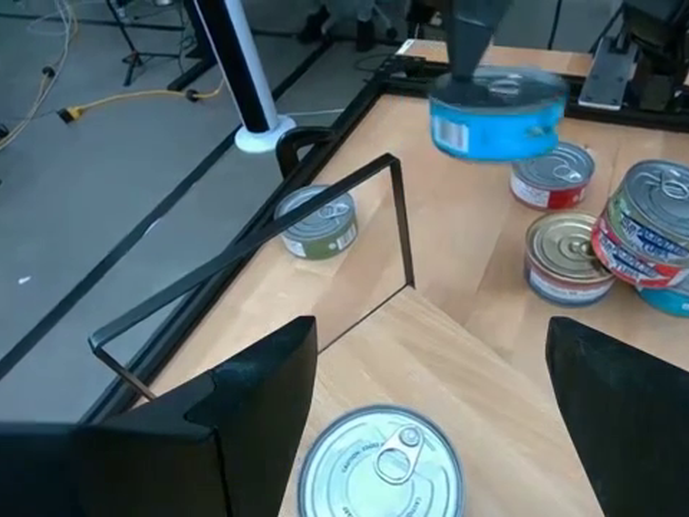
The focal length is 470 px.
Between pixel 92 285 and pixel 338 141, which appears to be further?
pixel 92 285

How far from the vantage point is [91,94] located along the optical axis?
311.5 centimetres

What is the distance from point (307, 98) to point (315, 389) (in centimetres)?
252.5

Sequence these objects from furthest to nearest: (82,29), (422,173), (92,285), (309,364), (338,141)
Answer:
(82,29)
(92,285)
(338,141)
(422,173)
(309,364)

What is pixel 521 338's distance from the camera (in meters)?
0.39

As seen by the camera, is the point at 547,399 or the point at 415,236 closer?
the point at 547,399

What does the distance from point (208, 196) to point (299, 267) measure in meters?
1.80

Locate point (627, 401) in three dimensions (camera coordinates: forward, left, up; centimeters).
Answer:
(7.1, -4.6, -2.3)

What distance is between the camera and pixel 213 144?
246.3 centimetres

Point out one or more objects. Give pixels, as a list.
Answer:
- silver lid (381, 463)

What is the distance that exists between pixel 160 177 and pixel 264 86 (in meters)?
0.68

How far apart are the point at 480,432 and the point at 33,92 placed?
3.86 meters

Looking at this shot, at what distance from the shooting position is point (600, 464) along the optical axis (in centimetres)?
7.8

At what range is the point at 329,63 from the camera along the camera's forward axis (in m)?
2.90

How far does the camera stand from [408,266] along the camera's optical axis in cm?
37.8

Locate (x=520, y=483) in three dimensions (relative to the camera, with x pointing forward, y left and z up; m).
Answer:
(0.278, -0.109, -0.140)

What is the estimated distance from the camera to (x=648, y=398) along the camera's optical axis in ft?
0.22

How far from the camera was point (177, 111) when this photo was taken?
276.6 centimetres
